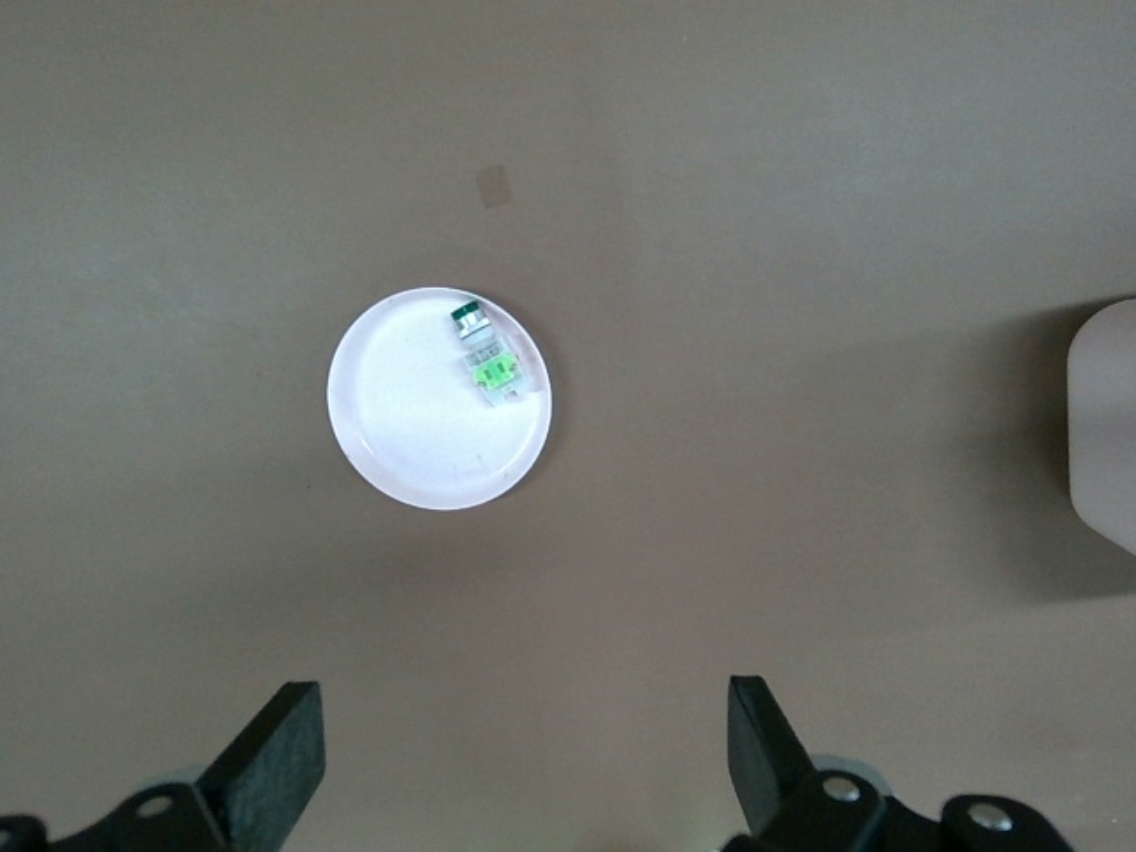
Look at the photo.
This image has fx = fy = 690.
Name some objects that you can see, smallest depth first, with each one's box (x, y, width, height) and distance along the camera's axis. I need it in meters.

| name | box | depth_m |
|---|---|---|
| small clear bottle | [451, 300, 78, 106] | 0.543 |
| white plate | [327, 288, 225, 221] | 0.582 |

